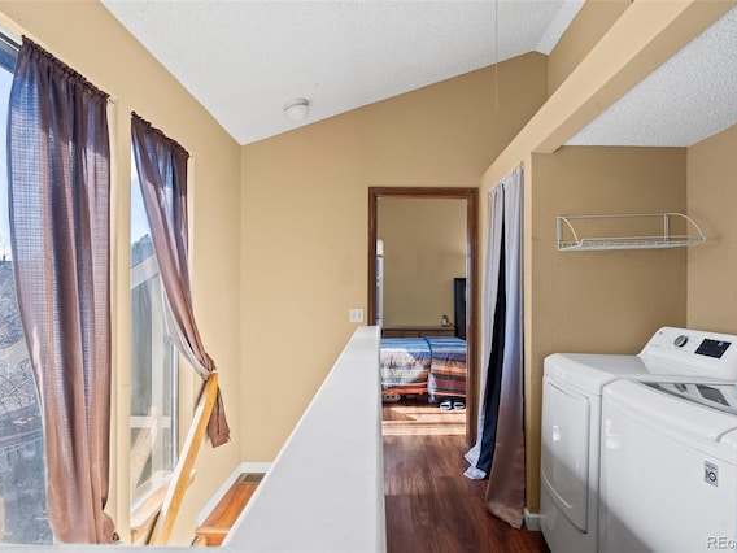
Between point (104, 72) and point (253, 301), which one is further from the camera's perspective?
point (253, 301)

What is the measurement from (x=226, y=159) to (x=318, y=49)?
1.14 metres

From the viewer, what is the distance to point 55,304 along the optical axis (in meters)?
1.45

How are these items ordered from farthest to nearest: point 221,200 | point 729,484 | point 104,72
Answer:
point 221,200, point 104,72, point 729,484

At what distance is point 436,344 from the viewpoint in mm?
5195

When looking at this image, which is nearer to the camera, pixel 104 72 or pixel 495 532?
pixel 104 72

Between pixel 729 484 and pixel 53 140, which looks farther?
pixel 53 140

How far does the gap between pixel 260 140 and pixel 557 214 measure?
2.34 metres

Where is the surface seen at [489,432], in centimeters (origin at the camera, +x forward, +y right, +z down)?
(307, 86, 111)

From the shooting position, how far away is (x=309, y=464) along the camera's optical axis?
52 centimetres

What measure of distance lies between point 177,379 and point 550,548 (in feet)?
7.26

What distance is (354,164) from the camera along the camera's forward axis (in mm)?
3510

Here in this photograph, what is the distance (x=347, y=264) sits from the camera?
11.5ft

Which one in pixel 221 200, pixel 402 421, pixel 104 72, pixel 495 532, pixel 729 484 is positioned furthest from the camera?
pixel 402 421

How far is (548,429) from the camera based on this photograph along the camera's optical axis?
7.20 ft

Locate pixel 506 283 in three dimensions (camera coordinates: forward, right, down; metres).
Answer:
(2.74, 0.88, 0.05)

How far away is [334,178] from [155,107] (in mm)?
1548

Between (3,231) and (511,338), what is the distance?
2.36 m

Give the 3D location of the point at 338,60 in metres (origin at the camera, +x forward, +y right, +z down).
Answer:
(2.64, -0.18, -1.31)

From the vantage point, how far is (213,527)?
9.01ft

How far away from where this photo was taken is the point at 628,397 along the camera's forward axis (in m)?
1.53

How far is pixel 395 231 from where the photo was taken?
6.96m

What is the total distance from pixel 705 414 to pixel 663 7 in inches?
45.6
